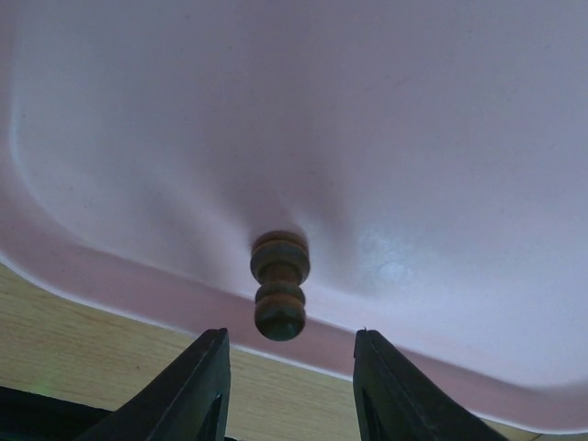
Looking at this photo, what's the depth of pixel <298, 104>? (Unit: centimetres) Looks like 8 centimetres.
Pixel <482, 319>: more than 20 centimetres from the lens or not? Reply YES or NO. NO
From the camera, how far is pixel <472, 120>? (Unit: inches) Looks like 3 inches.
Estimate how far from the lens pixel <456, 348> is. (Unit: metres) Around 0.12 metres.
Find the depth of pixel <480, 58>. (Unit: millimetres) Depth: 75 millimetres.
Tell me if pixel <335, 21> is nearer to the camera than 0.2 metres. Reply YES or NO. YES
